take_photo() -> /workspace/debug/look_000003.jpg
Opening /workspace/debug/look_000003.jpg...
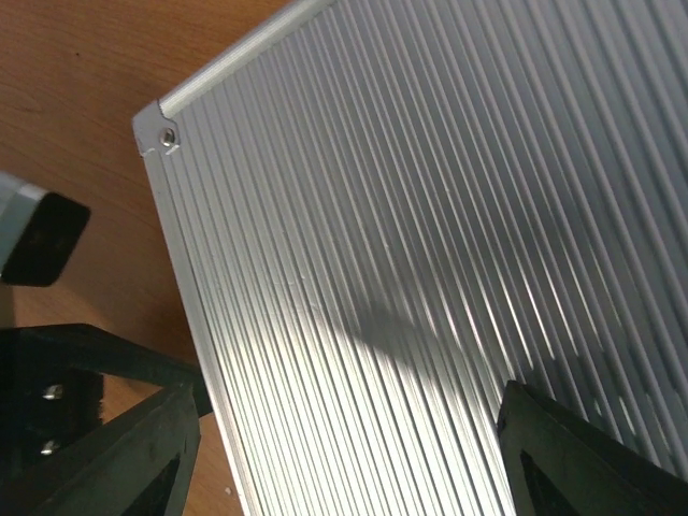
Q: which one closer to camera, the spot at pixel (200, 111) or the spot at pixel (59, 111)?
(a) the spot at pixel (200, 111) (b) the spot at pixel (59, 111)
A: (a)
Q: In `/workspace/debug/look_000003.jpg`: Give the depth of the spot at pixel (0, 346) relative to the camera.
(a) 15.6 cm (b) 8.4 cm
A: (a)
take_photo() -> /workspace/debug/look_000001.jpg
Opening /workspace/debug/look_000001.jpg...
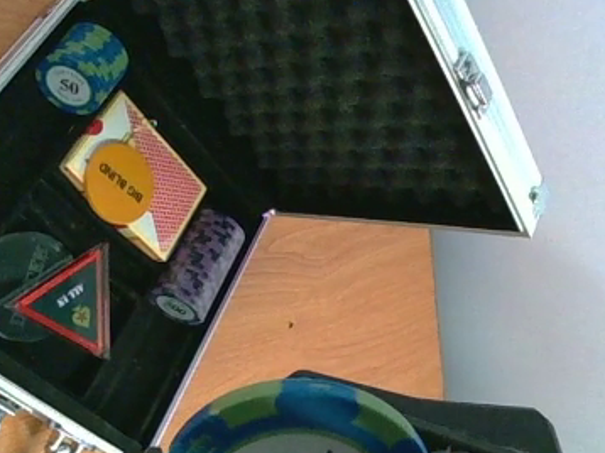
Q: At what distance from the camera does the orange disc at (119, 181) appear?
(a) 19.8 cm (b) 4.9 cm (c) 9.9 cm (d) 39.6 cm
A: (d)
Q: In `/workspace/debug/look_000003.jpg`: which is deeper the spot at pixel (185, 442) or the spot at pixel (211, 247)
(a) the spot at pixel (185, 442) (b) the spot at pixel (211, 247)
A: (b)
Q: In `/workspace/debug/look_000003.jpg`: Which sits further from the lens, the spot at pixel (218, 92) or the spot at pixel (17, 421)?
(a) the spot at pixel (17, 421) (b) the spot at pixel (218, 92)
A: (a)
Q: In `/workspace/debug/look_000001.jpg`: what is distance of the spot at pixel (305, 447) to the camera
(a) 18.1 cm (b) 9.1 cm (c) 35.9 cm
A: (b)
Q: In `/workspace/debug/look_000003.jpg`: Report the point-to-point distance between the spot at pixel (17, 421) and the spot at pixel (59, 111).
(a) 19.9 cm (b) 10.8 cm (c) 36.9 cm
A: (a)
